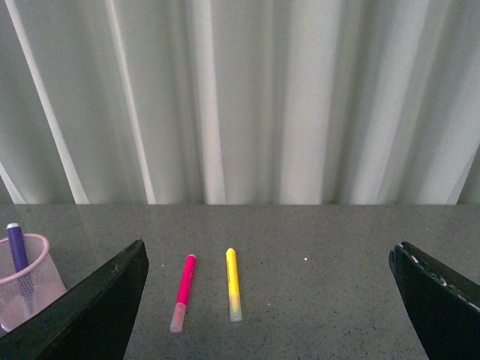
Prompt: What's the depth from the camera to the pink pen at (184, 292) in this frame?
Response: Close to 434 mm.

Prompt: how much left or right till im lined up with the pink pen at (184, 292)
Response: Estimate: 90 mm left.

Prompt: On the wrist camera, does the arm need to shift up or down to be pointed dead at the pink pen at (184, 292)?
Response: Should be down.

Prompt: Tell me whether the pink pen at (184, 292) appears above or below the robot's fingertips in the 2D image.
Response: The pink pen at (184, 292) appears below the robot's fingertips in the 2D image.

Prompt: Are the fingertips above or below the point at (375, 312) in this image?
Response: In the image, the fingertips are above the point at (375, 312).

